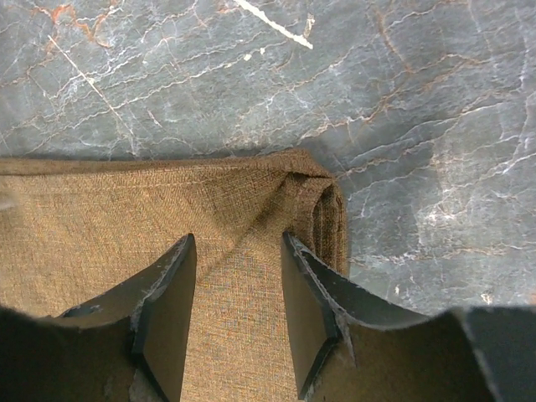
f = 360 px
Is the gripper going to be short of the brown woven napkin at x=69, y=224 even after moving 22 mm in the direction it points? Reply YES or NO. YES
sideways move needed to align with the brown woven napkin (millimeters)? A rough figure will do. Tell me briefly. Close to 99 mm to the left.
